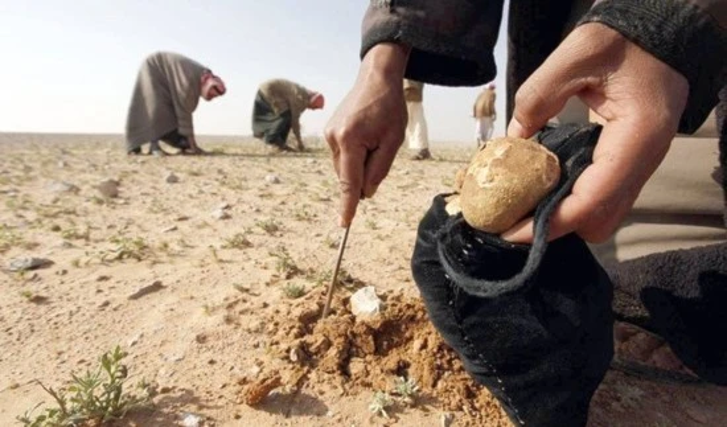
- How far does the camera sit from the small rock at (28, 263)? (in m)
- 1.98 metres
- Work out how far the spot at (312, 345) is from the camera's viewpoint. (in m)
- 1.44 metres
- What distance separates the spot at (368, 341) from the camera? (in m)
- 1.44 metres
